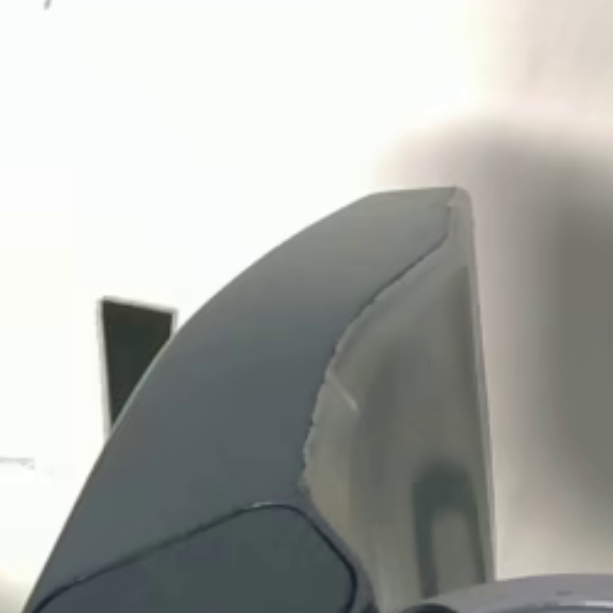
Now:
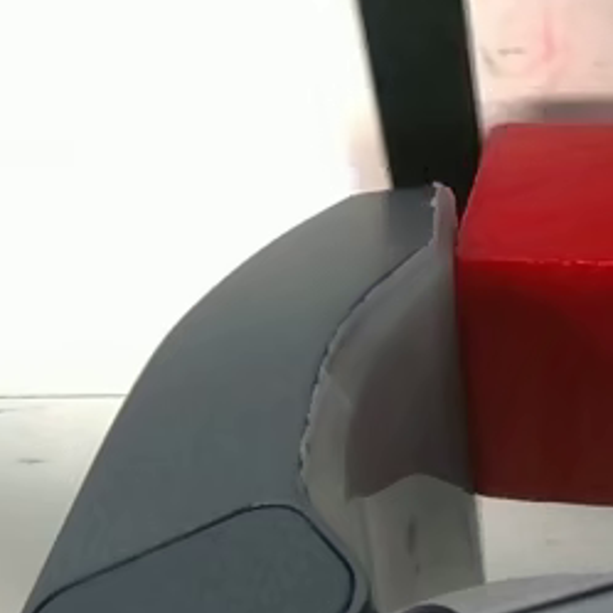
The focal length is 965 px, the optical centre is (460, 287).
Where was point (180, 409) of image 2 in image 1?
on the gripper
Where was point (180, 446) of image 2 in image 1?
on the gripper
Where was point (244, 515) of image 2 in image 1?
on the gripper
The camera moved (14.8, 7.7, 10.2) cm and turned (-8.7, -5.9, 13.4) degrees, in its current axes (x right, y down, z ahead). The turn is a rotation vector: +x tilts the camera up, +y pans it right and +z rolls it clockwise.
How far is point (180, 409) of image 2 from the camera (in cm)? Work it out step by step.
In image 1: it moves with the camera, so can't triangulate
Depth by eye ≈ 8.6 cm
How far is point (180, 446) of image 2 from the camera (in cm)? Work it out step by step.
In image 1: it moves with the camera, so can't triangulate
Depth by eye ≈ 8.2 cm
